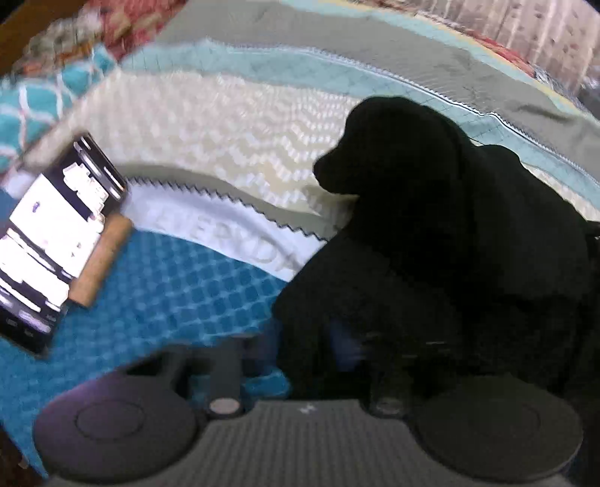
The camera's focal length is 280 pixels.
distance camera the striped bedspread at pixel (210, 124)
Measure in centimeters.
about 25.9 cm
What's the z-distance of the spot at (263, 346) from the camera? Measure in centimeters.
about 9.0 cm
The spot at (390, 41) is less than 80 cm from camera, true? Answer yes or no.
yes
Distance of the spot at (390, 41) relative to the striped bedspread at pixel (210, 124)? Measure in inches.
about 15.9 in
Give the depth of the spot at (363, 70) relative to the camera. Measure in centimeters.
about 36.4 cm
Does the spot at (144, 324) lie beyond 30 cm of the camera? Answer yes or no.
no
